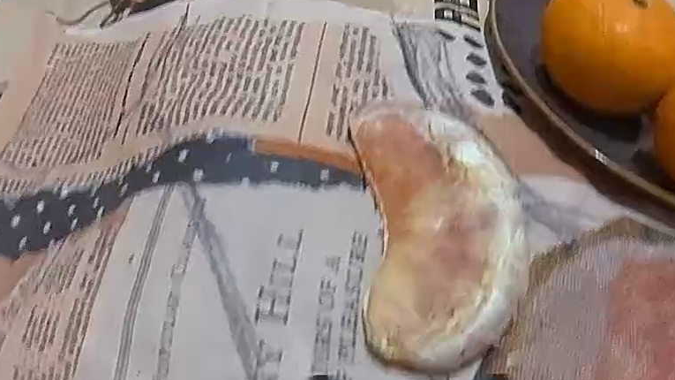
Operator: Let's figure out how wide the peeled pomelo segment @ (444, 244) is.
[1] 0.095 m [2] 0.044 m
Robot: [2]
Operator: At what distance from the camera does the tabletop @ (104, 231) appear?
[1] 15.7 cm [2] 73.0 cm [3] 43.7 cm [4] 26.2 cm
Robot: [1]
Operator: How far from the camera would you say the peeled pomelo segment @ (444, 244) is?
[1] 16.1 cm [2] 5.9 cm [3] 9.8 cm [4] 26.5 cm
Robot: [1]
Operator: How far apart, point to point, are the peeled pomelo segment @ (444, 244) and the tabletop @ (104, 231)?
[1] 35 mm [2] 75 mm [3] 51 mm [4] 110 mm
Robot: [4]
